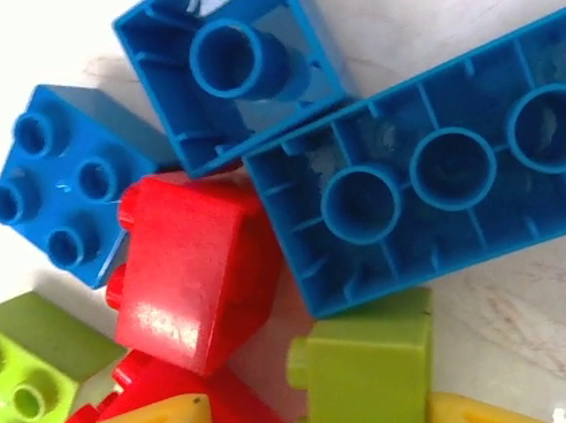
Query: Tapping the studs-up green brick located at (11, 375) on its left side as the camera sees it: will that move the studs-up green brick located at (11, 375) away from the tipped red brick located at (190, 274)? Format: JSON
Result: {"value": "no"}
Query: Suppose the studs-up green brick located at (11, 375) is rotated so it points at the small blue brick located at (233, 46). Does it then point left or right in the camera's view? Format: JSON
Result: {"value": "right"}
Query: If objects were handed over in order from the top of the image to the bottom, which of the studs-up green brick located at (11, 375) or the studs-up blue brick located at (65, 187) would be handed over first? Format: JSON
Result: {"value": "the studs-up blue brick"}
Query: Printing this photo line by line beginning at the top, would the small blue brick located at (233, 46) start printing earlier than the studs-up blue brick located at (65, 187)? Format: JSON
Result: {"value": "yes"}
Query: Suppose the image is rotated 180 degrees. Which of the studs-up green brick located at (11, 375) or the small blue brick located at (233, 46) would end up nearer the bottom edge? Format: JSON
Result: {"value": "the small blue brick"}
Query: Coming at the studs-up blue brick located at (65, 187) from the side opposite the small blue brick located at (233, 46): is that the left or right in the camera image? Format: JSON
Result: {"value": "left"}
